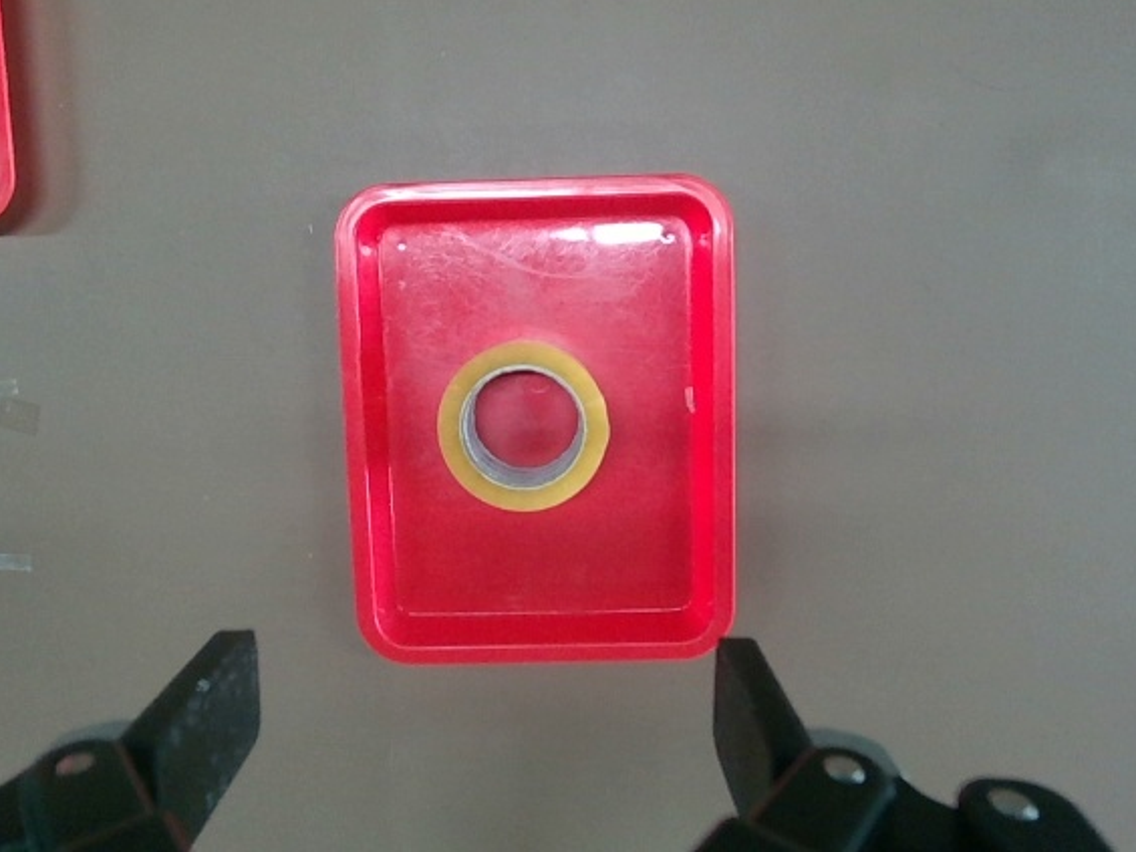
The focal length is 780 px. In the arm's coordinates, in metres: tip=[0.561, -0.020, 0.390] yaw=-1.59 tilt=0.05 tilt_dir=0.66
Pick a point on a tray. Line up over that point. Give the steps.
Tray: pixel (399, 571)
Going straight down, the gripper lands at: (543, 414)
Gap right in the image ≈ -0.107 m
Gap up in the image ≈ -0.114 m
Image right, in the arm's axes = (cos(yaw), sin(yaw)) = (cos(-1.59), sin(-1.59)) = (-0.019, -1.000)
Image up, in the arm's axes = (-sin(yaw), cos(yaw)) = (1.000, -0.019)
Move = gap right × image right + gap up × image up = -0.107 × (-0.019, -1.000) + (-0.114) × (1.000, -0.019) = (-0.112, 0.109) m
Goal = tip + move = (0.561, -0.020) + (-0.112, 0.109) = (0.449, 0.089) m
Length of the move = √((-0.112)² + 0.109²) = 0.156 m
Already lined up (within 0.02 m)? 0.156 ≥ 0.02, so no
